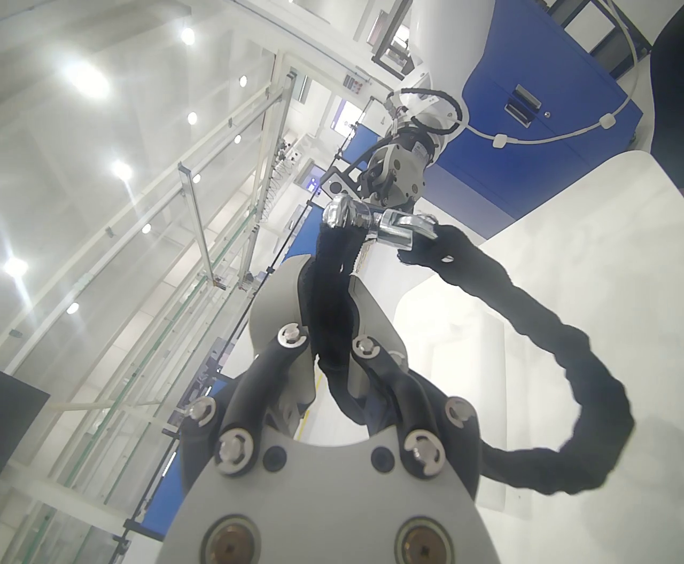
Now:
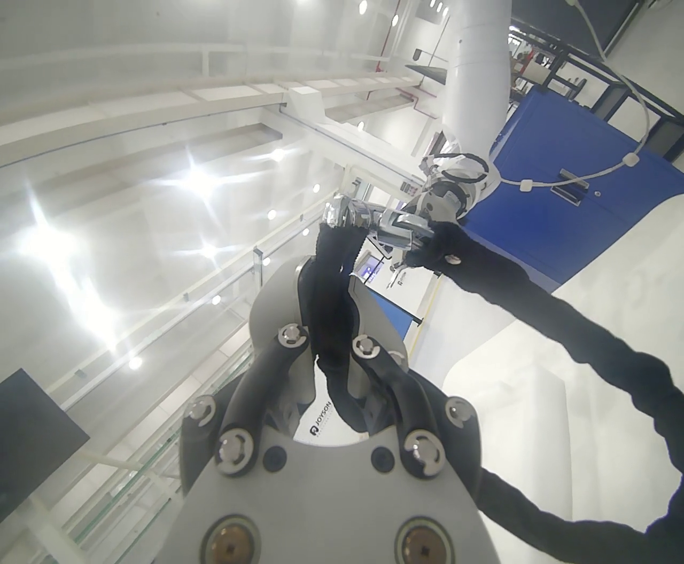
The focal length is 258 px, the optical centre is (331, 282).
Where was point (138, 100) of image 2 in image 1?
out of view
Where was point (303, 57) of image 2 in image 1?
out of view
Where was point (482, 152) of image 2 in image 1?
[456, 90]
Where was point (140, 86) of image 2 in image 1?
out of view
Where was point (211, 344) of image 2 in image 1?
[153, 278]
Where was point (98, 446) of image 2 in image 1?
[60, 396]
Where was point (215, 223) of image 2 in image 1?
[122, 135]
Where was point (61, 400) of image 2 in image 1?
[4, 365]
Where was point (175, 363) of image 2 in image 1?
[118, 303]
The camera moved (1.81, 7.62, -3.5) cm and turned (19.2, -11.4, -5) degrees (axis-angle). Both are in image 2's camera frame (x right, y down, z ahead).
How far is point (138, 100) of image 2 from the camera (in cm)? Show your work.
In image 1: out of view, so can't triangulate
Depth by eye ≈ 252.3 cm
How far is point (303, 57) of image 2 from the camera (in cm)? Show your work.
In image 1: out of view, so can't triangulate
Depth by eye ≈ 381.9 cm
